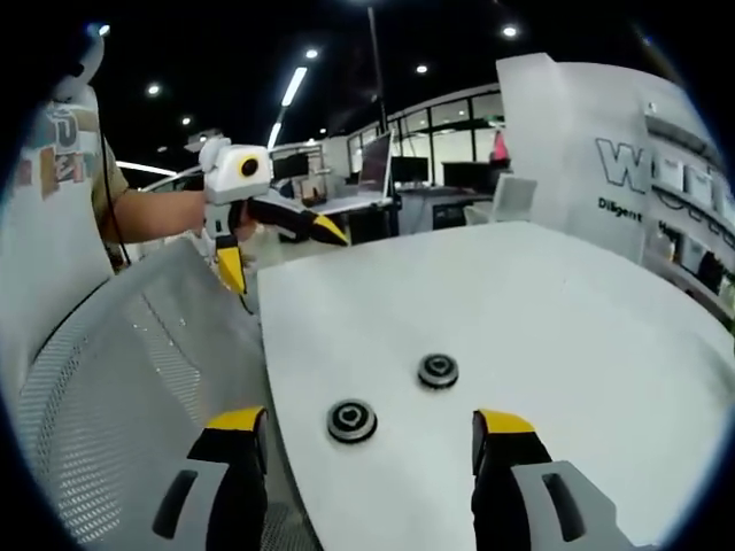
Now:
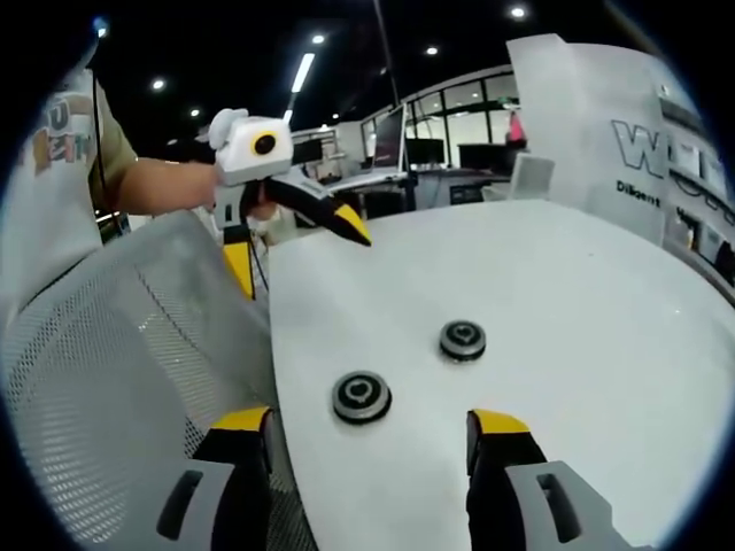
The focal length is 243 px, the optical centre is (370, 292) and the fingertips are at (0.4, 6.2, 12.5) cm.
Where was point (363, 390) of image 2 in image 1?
[353, 416]
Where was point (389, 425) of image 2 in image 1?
[377, 444]
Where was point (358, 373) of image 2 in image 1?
[349, 401]
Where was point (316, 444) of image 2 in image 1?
[315, 460]
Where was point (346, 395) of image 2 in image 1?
[339, 420]
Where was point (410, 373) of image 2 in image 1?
[392, 398]
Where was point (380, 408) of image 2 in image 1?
[368, 430]
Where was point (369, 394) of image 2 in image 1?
[358, 419]
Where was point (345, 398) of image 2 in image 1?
[338, 423]
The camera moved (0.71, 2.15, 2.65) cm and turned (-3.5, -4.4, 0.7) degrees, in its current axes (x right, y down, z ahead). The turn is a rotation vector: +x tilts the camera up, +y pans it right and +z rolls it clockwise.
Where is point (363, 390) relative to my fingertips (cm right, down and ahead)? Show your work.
Same point in image 1: (353, 416)
Lens distortion: too large to triangulate
Estimated depth ≈ 16.3 cm
Right of the camera ≈ -0.5 cm
Down from the camera ≈ 7.0 cm
From the fingertips = (right, down, depth) - fingertips = (-0.5, 7.0, 16.3) - (0.4, 6.2, 12.5) = (-0.9, 0.8, 3.8) cm
If I closed now, would that point be between the fingertips? no
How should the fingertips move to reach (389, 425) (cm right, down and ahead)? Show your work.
Same point in image 1: (377, 444)
Lens distortion: too large to triangulate
Estimated depth ≈ 15.6 cm
Right of the camera ≈ 1.4 cm
Down from the camera ≈ 9.6 cm
From the fingertips = (right, down, depth) - fingertips = (1.4, 9.6, 15.6) - (0.4, 6.2, 12.5) = (1.0, 3.4, 3.1) cm
If I closed now, would that point be between the fingertips? no
